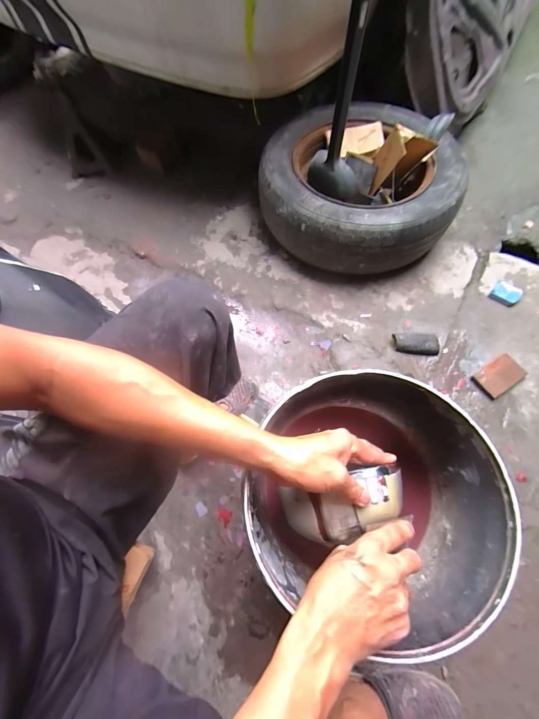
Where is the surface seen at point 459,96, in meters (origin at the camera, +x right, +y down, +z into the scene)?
(0.654, -0.902, 0.982)

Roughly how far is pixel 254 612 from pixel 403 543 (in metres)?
0.464

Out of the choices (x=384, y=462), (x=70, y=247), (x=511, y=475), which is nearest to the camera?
(x=384, y=462)

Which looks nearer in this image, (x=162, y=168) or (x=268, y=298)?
(x=268, y=298)

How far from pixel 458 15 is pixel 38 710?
5.358 feet

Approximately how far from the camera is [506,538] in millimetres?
317

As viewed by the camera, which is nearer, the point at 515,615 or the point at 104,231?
the point at 515,615

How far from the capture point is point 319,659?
0.242 meters

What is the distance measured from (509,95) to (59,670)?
208.2 centimetres

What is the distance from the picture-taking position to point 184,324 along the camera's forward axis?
0.323m

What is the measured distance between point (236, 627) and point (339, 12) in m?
1.426

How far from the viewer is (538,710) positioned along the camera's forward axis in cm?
51.1

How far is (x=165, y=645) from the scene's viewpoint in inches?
22.89

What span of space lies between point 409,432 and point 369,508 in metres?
0.212

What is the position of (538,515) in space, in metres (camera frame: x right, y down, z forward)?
(0.587, 0.340, 0.624)

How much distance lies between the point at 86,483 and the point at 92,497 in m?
0.018

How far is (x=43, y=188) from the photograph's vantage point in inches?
41.87

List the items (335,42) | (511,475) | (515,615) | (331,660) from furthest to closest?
(335,42)
(511,475)
(515,615)
(331,660)

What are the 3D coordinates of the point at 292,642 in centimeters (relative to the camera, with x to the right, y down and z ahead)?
(2.1, 25.1, 25.3)

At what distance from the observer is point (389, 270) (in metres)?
0.842

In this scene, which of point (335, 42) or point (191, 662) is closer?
point (191, 662)

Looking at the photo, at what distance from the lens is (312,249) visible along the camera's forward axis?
32.37 inches

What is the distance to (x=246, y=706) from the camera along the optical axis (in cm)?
23.0
